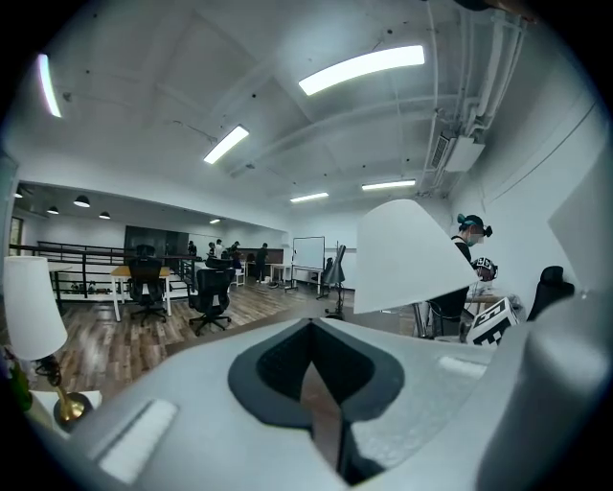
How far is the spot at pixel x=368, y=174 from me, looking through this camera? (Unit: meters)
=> 3.160
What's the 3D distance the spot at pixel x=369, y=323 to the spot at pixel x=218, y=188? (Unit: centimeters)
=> 410.3
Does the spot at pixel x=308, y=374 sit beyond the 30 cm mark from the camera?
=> yep
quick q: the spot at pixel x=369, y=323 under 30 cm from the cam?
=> nope
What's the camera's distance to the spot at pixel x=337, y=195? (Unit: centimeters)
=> 418.3
